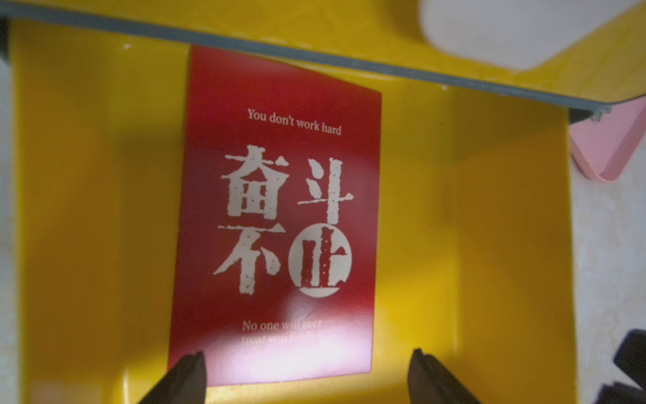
Measure how far point (595, 227) and point (295, 22) are from each other. Measure in cm. Answer in JSON. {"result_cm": 43.4}
Distance, point (590, 262) to point (359, 325), in cm? Answer in JSON. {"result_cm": 33.0}
If you stretched a string from point (557, 94) straight to point (384, 29), how long would it be, in cm? Answer in JSON. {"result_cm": 6.5}
So how far away from us is point (315, 195) in this picture, in cm? Answer in JSON. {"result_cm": 14.9}
How far off is point (557, 94) from whoever took this picture, in cm? Answer in JSON. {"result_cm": 9.4}
Which object lies further away from the lens, point (590, 262) or point (384, 29)? Answer in JSON. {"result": "point (590, 262)"}
